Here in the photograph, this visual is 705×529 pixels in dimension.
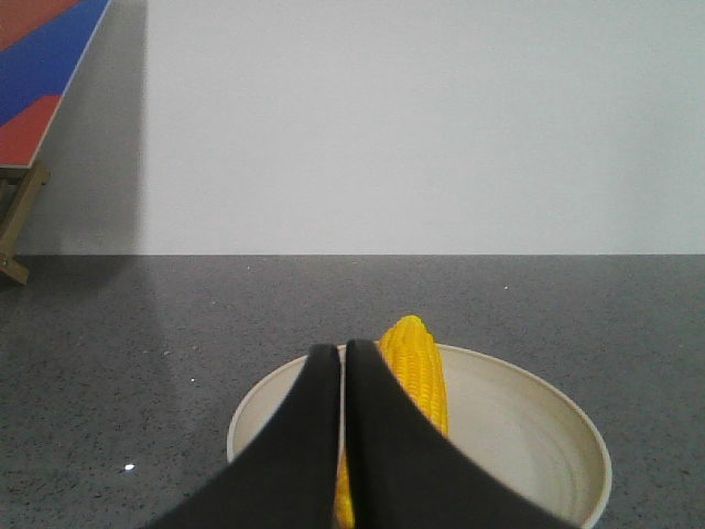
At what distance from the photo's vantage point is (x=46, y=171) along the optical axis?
24.34 inches

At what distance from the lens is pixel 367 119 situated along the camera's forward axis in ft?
2.092

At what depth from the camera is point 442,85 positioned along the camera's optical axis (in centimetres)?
62.6

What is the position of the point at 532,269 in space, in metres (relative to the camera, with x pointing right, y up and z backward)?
(0.207, -0.029, -0.589)

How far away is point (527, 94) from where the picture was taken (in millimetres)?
630

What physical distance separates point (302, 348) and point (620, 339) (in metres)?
0.262

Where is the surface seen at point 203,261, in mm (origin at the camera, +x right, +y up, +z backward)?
(-152, -21, -610)

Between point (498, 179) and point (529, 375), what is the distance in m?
0.351

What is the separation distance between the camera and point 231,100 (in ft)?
2.071

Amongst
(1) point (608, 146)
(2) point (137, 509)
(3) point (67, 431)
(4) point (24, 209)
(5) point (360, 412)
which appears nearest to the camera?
(5) point (360, 412)

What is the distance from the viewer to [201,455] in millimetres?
317

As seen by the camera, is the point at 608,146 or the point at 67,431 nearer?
the point at 67,431

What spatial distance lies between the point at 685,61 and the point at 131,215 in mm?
667

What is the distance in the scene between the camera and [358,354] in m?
0.103

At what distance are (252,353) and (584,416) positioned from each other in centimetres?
24.0

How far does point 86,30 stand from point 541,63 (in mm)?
473

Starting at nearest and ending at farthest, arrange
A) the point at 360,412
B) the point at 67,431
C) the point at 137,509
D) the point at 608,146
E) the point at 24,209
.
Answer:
the point at 360,412 < the point at 137,509 < the point at 67,431 < the point at 24,209 < the point at 608,146

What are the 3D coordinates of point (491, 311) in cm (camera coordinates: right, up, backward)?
(14.1, -6.4, -51.0)

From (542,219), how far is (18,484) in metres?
0.590

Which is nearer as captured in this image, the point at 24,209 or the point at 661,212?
the point at 24,209

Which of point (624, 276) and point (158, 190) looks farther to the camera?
point (158, 190)

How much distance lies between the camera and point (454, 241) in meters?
0.682

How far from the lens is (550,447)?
30.4cm
